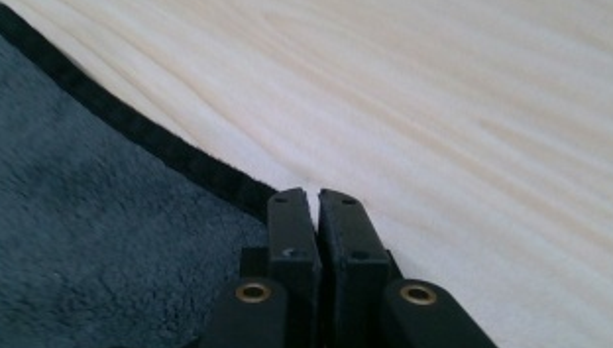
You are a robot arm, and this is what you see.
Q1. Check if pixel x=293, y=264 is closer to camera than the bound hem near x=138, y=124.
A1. yes

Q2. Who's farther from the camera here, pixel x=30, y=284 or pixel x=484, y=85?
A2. pixel x=484, y=85

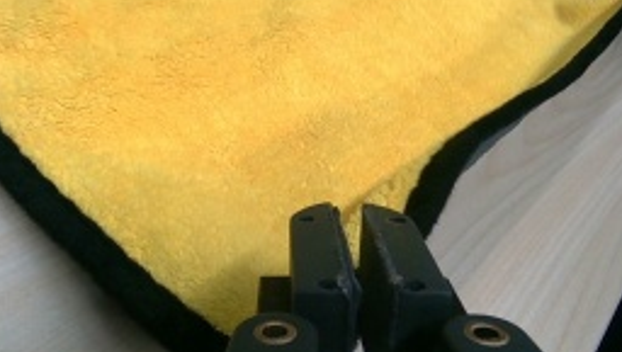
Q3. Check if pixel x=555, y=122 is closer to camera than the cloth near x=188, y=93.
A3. no

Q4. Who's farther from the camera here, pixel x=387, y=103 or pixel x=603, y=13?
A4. pixel x=603, y=13

